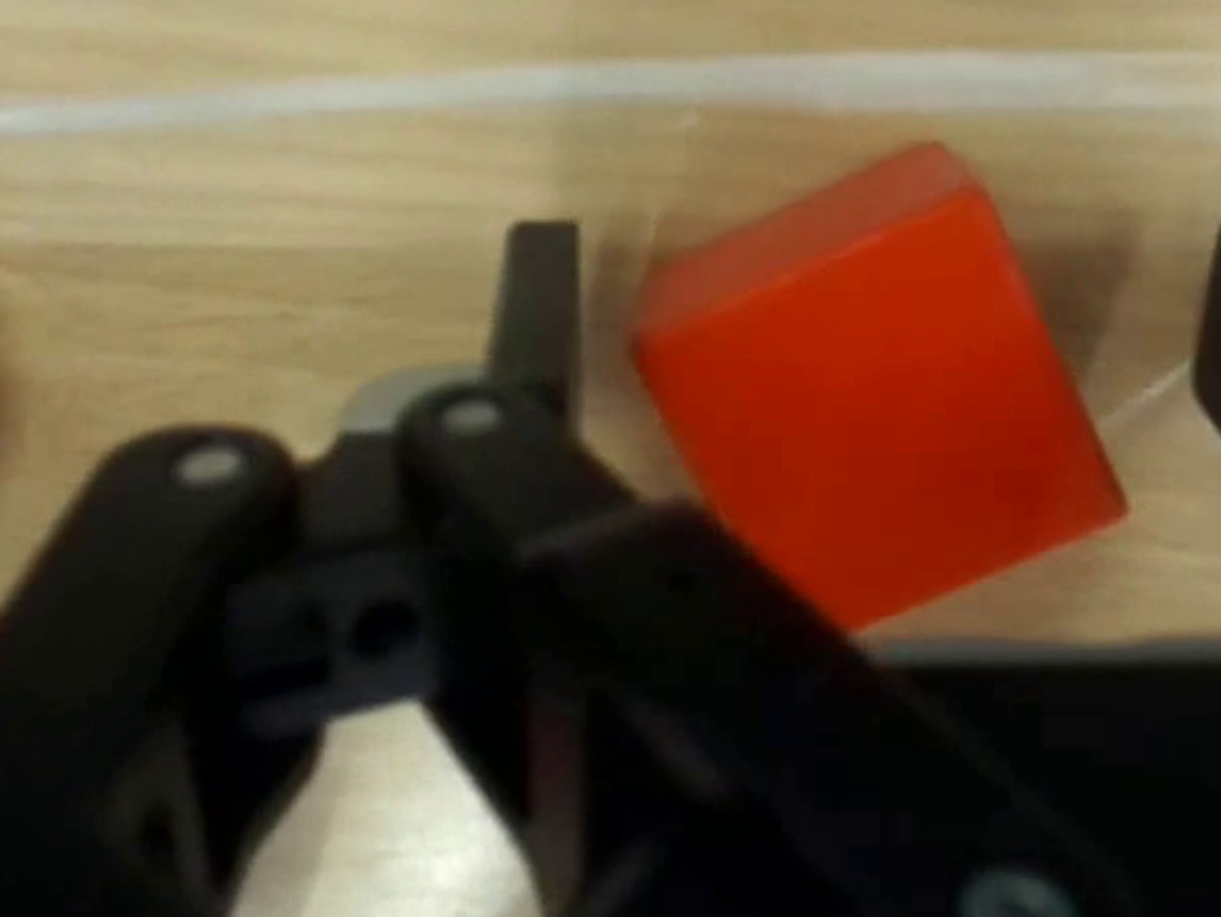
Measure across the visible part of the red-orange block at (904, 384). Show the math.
True size ≈ 3.7 cm
Edges: (696, 483), (1043, 319)
Apparent size = √((1043 - 696)² + (483 - 319)²) = 384 px
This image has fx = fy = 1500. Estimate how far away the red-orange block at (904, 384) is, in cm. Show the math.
Depth = focal length · true size / apparent size = 1500 · 3.7 / 384 = 14.5 cm
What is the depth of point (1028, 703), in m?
0.091
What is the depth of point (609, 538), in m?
0.097
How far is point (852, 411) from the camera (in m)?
0.145
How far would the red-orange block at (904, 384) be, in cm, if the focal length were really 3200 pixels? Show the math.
Depth = focal length · true size / apparent size = 3200 · 3.7 / 384 = 30.8 cm
